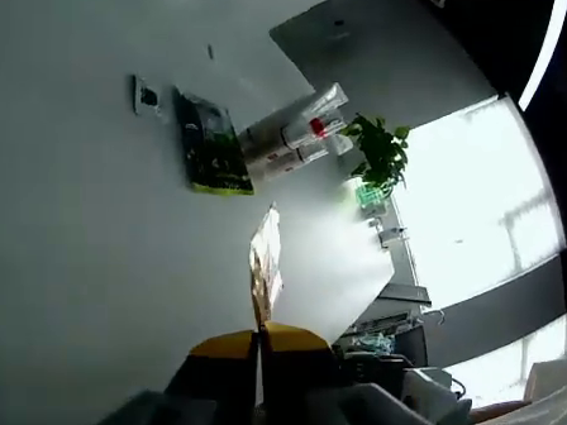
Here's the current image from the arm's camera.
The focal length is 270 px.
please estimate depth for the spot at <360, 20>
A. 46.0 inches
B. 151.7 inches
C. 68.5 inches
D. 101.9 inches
D
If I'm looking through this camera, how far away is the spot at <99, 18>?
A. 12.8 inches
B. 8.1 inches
B
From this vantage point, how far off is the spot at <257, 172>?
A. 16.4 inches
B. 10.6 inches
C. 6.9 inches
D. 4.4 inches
A
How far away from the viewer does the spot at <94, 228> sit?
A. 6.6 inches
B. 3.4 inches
A
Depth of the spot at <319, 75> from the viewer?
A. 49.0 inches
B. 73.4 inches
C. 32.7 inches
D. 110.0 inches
D
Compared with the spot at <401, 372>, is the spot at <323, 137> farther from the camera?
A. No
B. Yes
B
